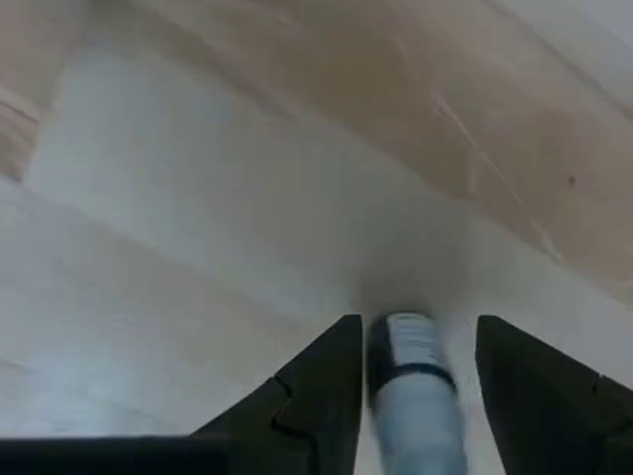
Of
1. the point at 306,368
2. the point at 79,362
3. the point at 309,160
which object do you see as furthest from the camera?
the point at 79,362

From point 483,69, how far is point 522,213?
3.2 centimetres

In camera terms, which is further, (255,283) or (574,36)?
(255,283)

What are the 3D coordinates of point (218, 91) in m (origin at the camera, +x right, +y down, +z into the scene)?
(-0.018, -0.028, 0.096)

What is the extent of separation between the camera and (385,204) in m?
0.103

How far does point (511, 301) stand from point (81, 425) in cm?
11.2

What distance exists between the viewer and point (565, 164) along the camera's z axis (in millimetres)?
98

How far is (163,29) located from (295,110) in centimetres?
2.7

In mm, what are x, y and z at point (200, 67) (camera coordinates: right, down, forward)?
(-21, -32, 95)

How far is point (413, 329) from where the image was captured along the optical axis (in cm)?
9.6

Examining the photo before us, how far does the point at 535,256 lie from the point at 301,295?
0.054m

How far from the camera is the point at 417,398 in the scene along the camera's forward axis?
8.0 centimetres

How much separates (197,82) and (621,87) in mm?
84

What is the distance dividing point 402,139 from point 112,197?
0.199 ft

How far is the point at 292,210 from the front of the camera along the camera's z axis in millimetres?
104

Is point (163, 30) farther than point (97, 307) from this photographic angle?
No

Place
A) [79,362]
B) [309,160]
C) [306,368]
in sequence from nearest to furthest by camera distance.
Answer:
[306,368]
[309,160]
[79,362]

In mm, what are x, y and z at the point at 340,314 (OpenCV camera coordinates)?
(6, 18, 114)

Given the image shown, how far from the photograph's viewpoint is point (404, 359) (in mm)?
89

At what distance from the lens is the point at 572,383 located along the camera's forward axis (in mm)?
67

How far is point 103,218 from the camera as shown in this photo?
10.7 centimetres

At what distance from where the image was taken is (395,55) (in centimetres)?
9.2

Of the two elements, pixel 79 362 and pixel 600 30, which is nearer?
pixel 600 30
